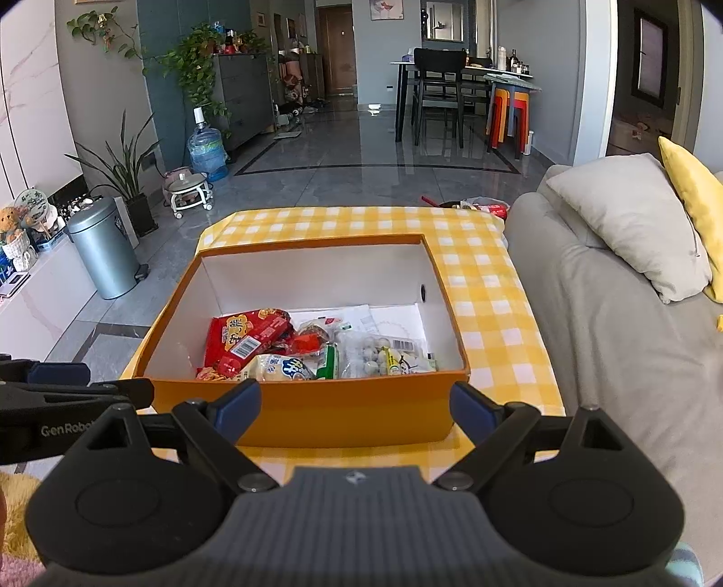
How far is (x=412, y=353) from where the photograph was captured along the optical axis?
1.266ft

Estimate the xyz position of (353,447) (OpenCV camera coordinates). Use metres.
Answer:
(-0.004, 0.145, 0.324)

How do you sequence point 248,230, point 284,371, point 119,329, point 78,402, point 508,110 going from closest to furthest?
point 78,402 → point 284,371 → point 248,230 → point 119,329 → point 508,110

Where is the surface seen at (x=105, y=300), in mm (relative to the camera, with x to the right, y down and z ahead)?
(-1134, -16, 1220)

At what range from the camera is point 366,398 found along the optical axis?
265mm

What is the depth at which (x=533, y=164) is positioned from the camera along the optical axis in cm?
232.1

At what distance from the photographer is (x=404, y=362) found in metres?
0.345

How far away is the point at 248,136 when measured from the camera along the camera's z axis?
2800mm

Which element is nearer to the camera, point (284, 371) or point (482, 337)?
point (284, 371)

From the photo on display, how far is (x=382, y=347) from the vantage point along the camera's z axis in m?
0.388

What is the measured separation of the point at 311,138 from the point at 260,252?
3.050 meters

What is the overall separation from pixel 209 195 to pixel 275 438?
1.950 metres

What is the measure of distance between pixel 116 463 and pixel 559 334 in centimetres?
70.4

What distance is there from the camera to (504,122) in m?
2.219

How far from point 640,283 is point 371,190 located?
1.598 m

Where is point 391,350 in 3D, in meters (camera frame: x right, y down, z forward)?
(0.035, 0.048, 0.350)

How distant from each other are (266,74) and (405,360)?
3.805 metres

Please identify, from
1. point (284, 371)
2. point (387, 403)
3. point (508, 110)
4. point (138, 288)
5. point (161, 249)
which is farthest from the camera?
point (508, 110)

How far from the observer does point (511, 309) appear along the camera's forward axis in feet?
1.528

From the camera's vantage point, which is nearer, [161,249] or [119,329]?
[119,329]

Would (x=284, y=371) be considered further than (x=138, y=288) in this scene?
No

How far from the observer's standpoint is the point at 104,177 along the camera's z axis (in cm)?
143.6

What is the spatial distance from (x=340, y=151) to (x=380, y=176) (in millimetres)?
732
